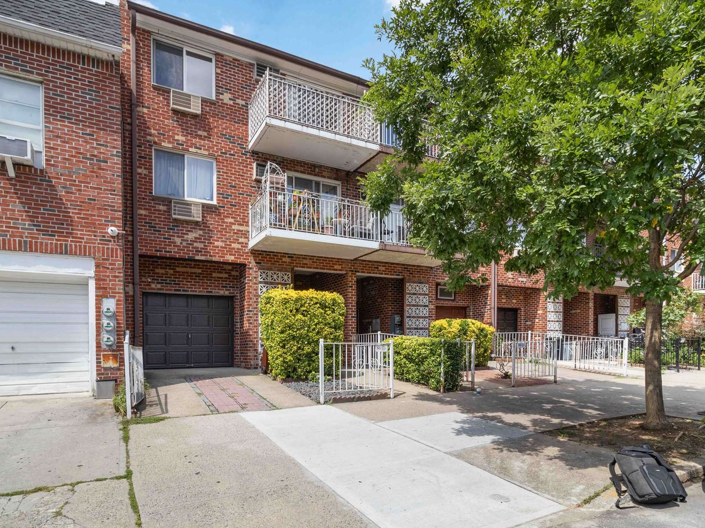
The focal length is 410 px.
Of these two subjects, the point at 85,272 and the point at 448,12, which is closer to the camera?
the point at 448,12

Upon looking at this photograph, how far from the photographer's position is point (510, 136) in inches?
197

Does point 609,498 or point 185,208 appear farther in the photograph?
point 185,208

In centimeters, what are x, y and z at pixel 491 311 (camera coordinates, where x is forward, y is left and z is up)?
(1542, -508, -176)

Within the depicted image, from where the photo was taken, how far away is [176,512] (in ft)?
11.9

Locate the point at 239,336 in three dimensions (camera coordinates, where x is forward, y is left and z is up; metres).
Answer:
(11.19, 3.12, -1.99)

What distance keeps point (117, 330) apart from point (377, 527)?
6469mm

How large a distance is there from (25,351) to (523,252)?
8750 mm

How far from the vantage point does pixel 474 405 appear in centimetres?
795

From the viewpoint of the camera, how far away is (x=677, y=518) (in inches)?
149

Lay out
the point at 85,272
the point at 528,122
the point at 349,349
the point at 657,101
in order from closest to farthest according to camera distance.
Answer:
the point at 657,101, the point at 528,122, the point at 85,272, the point at 349,349

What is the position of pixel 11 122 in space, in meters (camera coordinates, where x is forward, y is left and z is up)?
(7.34, 6.32, 2.62)

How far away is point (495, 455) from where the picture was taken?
17.2 ft

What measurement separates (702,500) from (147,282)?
35.3 feet

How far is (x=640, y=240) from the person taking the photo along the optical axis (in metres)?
4.35

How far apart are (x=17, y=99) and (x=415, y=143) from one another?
294 inches

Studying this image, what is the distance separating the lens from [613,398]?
30.0 feet

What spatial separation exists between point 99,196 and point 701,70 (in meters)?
9.65

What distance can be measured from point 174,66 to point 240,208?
4091 mm

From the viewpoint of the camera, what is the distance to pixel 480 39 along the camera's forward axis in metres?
6.15

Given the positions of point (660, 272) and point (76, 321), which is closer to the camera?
point (660, 272)

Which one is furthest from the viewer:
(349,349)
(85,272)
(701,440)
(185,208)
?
(349,349)

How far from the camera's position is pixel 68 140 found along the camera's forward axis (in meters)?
7.65
